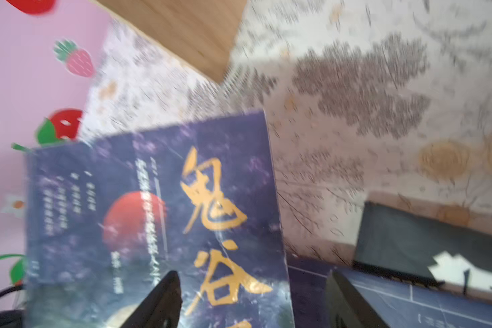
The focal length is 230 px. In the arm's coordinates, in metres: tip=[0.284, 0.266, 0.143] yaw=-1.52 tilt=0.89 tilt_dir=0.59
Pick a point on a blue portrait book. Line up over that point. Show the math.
Blue portrait book: pixel (151, 221)
Where the gripper would land: (333, 252)
Error right in the image: about -0.065 m
Error up in the image: about 0.024 m
Image right, in the arm's axes = (cos(yaw), sin(yaw)) = (cos(-1.52), sin(-1.52)) = (0.051, -0.999)
Image up, in the arm's axes = (-sin(yaw), cos(yaw)) = (0.999, 0.051)
Move = error right * image right + error up * image up = -0.065 * (0.051, -0.999) + 0.024 * (0.999, 0.051) = (0.021, 0.066) m
New position = tip + move = (0.284, 0.266) + (0.021, 0.066) = (0.305, 0.332) m
Length of the move = sqrt(0.021^2 + 0.066^2) = 0.069 m
Lined up to begin with (within 0.02 m)? 0.069 >= 0.02, so no
